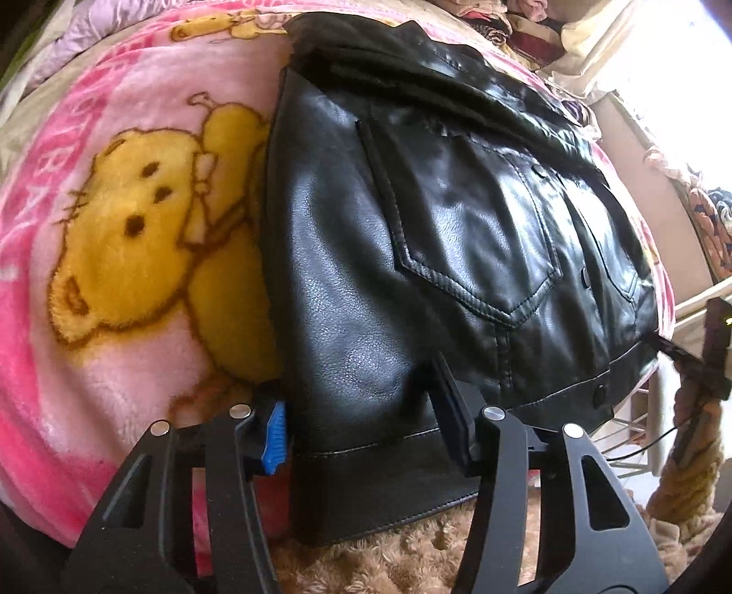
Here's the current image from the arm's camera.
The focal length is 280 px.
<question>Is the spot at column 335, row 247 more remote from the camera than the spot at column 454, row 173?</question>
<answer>no</answer>
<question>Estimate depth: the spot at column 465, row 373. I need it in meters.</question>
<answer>0.120 m</answer>
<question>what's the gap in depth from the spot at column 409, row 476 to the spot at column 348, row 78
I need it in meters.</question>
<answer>0.079 m</answer>
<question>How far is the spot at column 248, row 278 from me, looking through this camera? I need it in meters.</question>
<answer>0.108 m</answer>
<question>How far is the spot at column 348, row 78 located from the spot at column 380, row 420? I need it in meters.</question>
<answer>0.220 m</answer>
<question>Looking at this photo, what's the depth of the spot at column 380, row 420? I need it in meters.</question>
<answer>0.095 m</answer>
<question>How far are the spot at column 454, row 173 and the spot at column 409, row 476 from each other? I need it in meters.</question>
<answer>0.163 m</answer>
